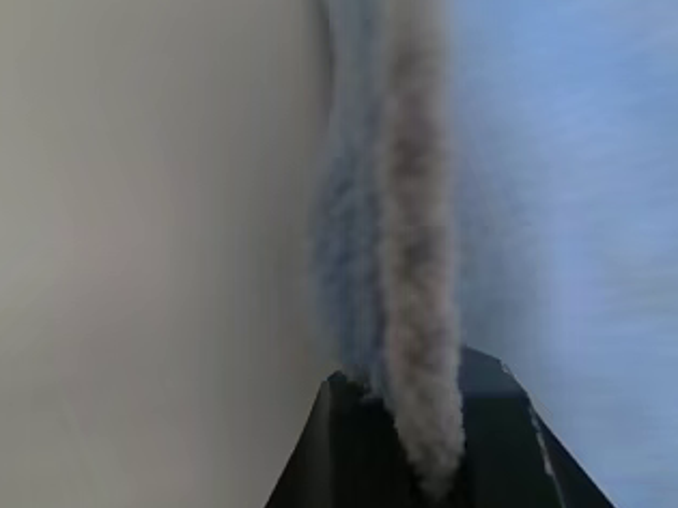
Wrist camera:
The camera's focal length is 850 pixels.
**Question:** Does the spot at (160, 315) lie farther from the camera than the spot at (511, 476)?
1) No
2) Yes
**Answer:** 2) Yes

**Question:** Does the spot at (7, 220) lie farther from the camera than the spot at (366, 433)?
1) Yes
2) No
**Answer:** 1) Yes

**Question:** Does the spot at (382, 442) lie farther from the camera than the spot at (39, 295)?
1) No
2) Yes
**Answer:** 1) No

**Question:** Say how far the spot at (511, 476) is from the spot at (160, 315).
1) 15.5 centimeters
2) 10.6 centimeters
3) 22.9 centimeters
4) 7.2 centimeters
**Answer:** 4) 7.2 centimeters

